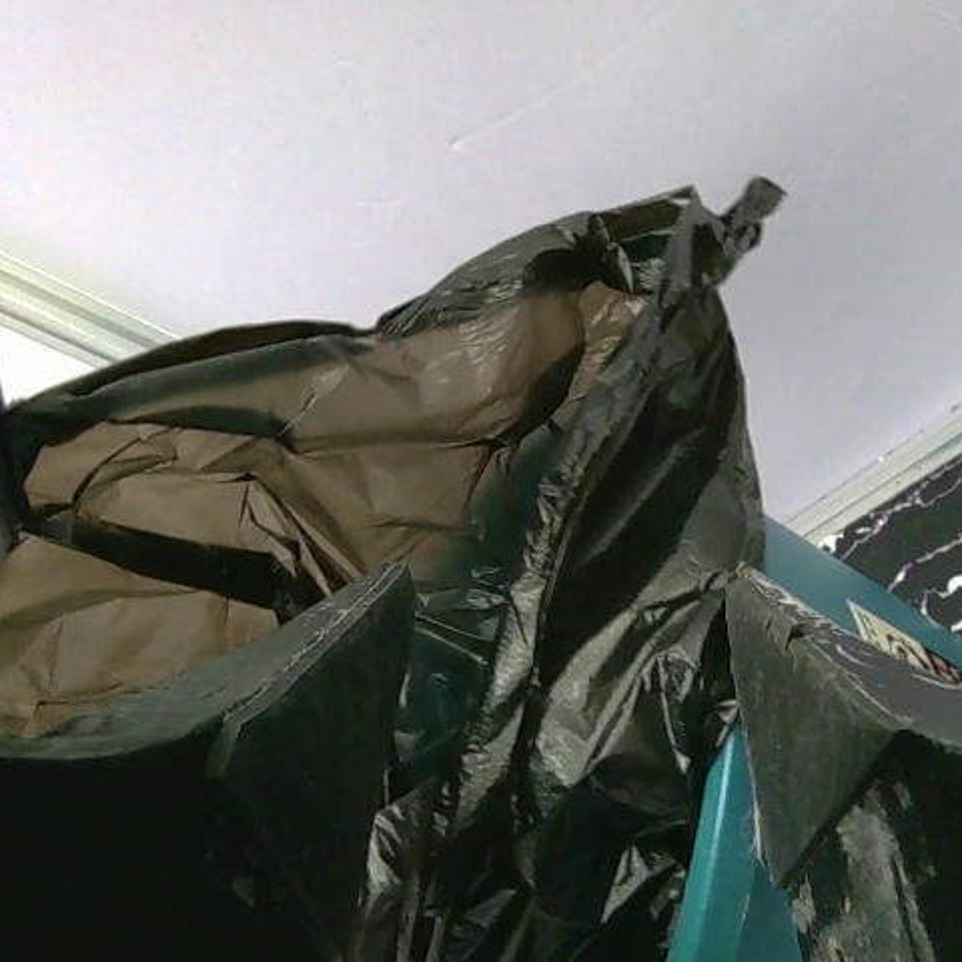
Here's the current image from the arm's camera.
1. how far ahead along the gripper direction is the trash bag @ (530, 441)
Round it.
4 centimeters or so.
